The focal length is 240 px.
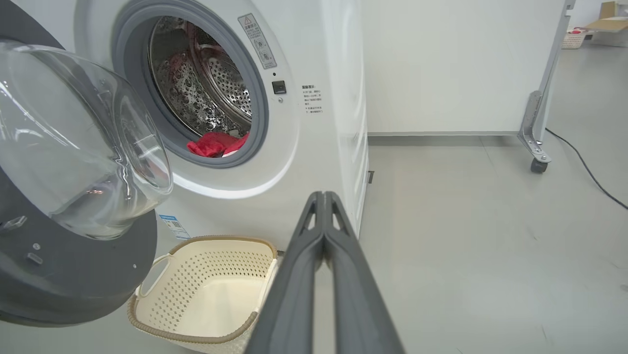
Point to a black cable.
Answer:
(588, 171)

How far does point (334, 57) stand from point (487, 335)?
54.8 cm

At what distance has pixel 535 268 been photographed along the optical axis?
50.5cm

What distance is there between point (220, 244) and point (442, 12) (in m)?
0.948

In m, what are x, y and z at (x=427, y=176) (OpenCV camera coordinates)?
(0.402, -0.068, 0.845)

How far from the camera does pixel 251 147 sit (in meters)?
0.478

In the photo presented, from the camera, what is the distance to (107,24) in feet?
1.227

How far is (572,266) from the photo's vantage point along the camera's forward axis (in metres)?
0.491

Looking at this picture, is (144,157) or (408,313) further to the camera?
(408,313)

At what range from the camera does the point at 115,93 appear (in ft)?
1.106

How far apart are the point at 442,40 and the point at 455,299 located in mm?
788

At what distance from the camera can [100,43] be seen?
0.393 meters

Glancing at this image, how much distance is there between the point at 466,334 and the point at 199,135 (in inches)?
27.71

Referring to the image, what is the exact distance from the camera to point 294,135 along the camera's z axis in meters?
0.439

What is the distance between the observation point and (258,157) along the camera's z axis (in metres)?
0.493

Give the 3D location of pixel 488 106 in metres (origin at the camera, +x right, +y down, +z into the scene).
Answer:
(0.632, -0.319, 0.848)

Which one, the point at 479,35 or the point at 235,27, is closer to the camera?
the point at 235,27

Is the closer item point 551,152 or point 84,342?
point 84,342
